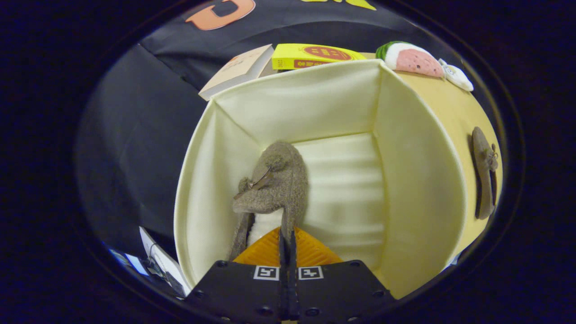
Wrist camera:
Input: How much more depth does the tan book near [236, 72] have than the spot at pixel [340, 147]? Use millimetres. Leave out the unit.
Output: 38
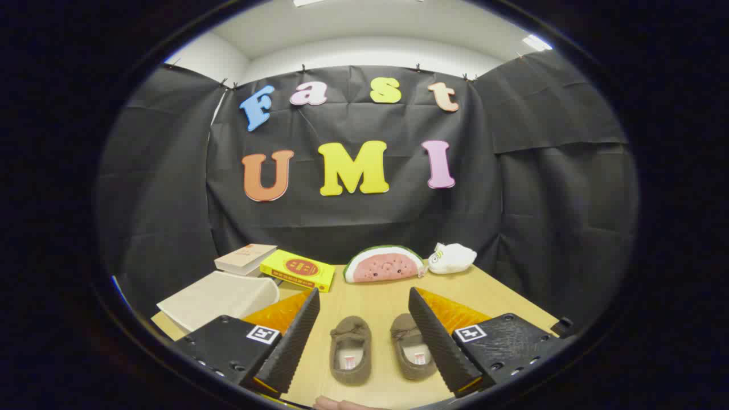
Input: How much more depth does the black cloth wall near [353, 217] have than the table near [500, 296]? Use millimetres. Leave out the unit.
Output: 547
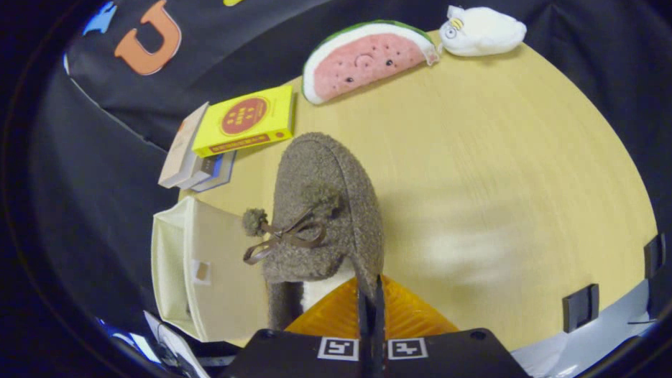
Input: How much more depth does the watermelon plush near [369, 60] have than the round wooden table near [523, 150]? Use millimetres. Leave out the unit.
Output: 128
